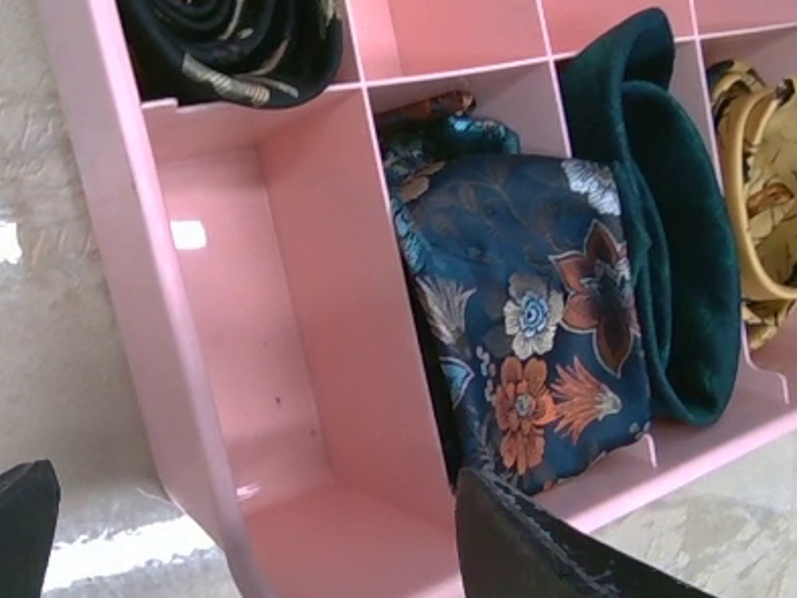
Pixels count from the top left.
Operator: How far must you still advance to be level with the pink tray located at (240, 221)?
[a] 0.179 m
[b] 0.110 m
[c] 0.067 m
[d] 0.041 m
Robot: [b] 0.110 m
